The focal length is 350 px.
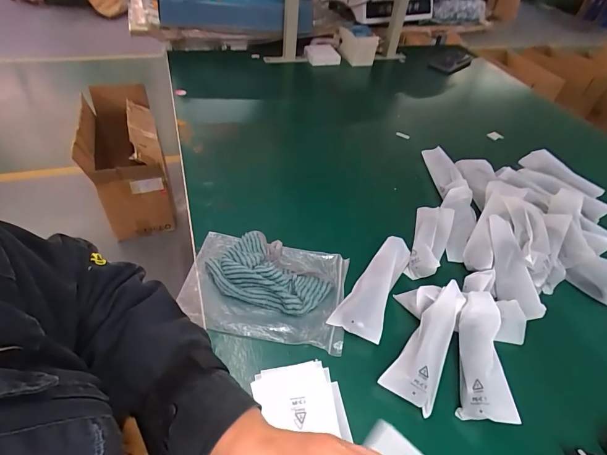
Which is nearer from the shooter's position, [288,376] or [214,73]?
[288,376]

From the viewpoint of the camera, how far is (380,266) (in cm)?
46.8

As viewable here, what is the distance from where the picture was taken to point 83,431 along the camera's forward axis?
0.193m

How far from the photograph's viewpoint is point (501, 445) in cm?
36.3

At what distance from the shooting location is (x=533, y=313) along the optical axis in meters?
0.434

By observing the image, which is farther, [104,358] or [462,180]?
[462,180]

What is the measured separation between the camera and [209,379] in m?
0.280

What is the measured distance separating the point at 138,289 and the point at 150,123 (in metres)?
1.451

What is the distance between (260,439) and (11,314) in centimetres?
17.8

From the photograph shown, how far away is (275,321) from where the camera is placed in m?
0.431

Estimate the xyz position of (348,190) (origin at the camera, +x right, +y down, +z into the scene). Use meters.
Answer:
(0.129, -0.108, 1.013)

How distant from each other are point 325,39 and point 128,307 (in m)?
1.013

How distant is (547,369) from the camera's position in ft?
1.376

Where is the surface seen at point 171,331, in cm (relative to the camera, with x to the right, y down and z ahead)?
(-11.5, 9.0, 30.5)

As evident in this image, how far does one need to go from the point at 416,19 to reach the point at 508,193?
2.476 ft

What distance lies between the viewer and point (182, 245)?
1.917 m

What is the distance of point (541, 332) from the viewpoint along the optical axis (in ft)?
1.471

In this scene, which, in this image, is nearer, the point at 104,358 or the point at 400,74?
the point at 104,358

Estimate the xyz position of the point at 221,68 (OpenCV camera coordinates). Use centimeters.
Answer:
(-24.7, -48.0, 105.8)

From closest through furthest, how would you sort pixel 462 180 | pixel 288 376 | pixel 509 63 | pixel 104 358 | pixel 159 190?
pixel 104 358 → pixel 288 376 → pixel 462 180 → pixel 159 190 → pixel 509 63

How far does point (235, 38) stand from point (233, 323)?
0.843 meters

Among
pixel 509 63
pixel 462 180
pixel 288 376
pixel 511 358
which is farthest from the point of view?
pixel 509 63

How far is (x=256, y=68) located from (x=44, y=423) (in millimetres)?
1041
